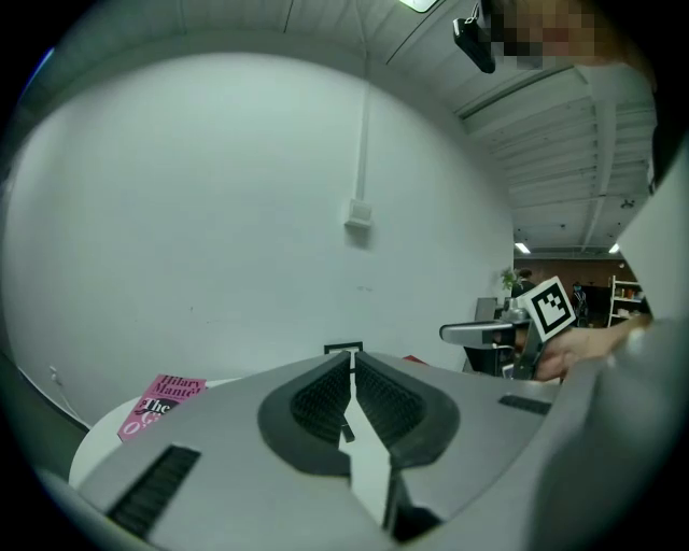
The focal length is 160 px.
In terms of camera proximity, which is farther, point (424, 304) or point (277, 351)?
point (424, 304)

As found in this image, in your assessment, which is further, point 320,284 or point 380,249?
point 380,249

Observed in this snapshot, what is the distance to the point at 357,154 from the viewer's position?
1.873ft

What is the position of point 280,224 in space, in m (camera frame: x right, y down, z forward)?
(-0.211, -0.161, 0.484)

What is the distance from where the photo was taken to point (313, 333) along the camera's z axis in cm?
54.1

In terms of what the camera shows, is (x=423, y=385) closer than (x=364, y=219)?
Yes

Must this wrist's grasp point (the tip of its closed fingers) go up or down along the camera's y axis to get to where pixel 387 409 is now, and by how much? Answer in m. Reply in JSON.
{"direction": "down", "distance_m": 0.019}

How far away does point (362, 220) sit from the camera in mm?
542

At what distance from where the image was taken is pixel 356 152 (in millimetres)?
569

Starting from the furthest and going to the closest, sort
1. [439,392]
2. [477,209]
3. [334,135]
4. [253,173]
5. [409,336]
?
[477,209]
[409,336]
[334,135]
[253,173]
[439,392]

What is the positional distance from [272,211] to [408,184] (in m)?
0.607

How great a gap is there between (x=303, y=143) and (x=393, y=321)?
79.2 centimetres

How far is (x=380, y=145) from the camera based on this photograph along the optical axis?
61.2cm

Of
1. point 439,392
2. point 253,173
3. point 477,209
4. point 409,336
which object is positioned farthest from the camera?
point 477,209

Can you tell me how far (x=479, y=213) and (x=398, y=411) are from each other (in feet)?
4.681

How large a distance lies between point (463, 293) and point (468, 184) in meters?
0.778

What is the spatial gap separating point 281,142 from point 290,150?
0.147 feet

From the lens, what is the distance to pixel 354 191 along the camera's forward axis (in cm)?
57.3

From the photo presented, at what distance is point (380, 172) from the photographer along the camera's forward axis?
617mm

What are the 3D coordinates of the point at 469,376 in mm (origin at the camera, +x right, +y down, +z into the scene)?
(62, 51, 63)

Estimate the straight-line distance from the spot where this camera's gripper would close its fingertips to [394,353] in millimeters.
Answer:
684

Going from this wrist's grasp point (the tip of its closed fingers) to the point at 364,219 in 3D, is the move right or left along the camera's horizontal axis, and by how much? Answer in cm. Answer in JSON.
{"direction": "right", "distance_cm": 5.3}

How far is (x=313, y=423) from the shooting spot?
0.214 feet

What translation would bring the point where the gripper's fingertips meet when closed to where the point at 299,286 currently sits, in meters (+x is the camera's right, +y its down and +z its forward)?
(-0.162, -0.014, 0.408)

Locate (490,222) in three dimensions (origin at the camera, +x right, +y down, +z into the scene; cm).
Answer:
(119.6, -44.1, 106.0)

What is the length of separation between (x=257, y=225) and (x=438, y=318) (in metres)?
0.932

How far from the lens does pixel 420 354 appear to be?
0.758 meters
